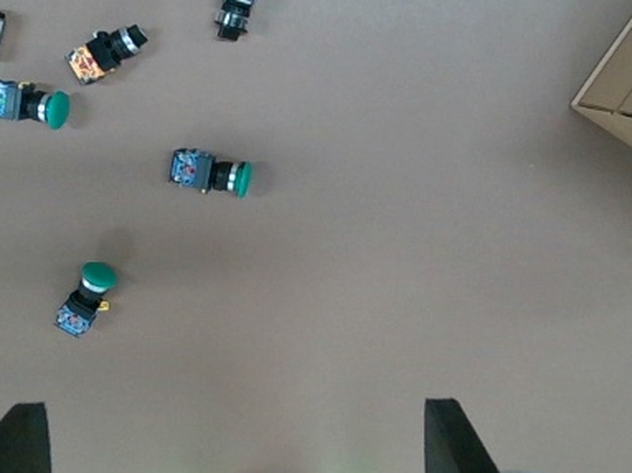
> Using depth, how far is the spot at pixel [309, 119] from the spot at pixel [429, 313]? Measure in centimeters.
Close to 25.1 cm.
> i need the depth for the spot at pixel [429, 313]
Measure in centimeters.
Close to 71.7 cm.
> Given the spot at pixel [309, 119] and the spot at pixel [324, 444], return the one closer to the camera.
Pretty sure it's the spot at pixel [309, 119].
